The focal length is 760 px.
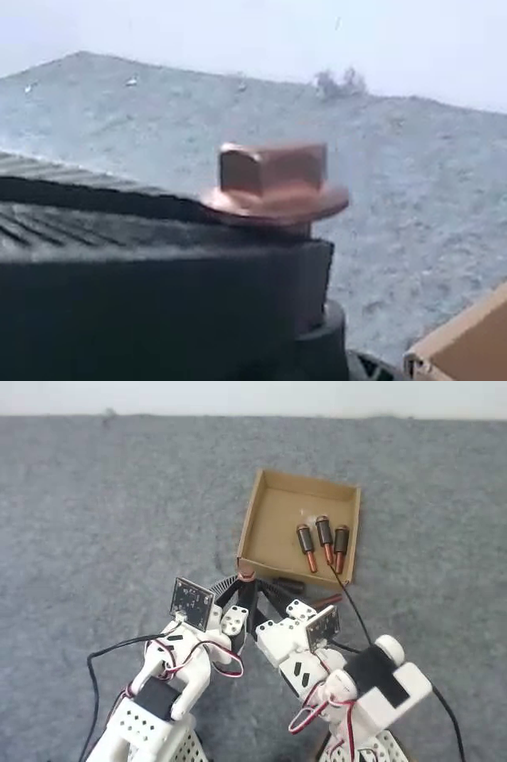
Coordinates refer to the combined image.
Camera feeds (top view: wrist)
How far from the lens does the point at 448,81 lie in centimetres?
46.0

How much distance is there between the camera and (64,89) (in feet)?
2.001

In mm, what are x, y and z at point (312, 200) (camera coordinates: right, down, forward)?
(9, 1, 110)

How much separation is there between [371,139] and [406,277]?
0.158m

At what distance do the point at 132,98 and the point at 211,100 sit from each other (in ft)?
0.209

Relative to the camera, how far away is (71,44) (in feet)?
2.248

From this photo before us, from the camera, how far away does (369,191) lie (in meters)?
0.382

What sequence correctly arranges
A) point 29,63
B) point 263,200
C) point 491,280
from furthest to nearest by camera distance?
point 29,63, point 491,280, point 263,200

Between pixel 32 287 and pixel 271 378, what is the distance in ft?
0.149

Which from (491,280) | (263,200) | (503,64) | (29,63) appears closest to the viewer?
(263,200)

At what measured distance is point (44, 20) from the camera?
2.288 ft

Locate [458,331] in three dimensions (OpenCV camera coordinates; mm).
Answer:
(61, 42, 219)

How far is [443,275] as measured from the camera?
11.91 inches

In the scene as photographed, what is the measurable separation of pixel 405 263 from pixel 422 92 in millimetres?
190

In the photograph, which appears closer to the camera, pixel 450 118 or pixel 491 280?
pixel 491 280

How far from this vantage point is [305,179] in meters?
0.110

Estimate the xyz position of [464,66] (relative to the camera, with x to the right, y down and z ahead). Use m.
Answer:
(0.127, -0.075, 0.449)

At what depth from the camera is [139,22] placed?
0.621 meters

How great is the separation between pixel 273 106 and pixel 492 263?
24.7 centimetres

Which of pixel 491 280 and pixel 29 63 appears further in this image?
pixel 29 63

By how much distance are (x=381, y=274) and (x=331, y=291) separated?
2.3 centimetres

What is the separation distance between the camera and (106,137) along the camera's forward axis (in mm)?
500
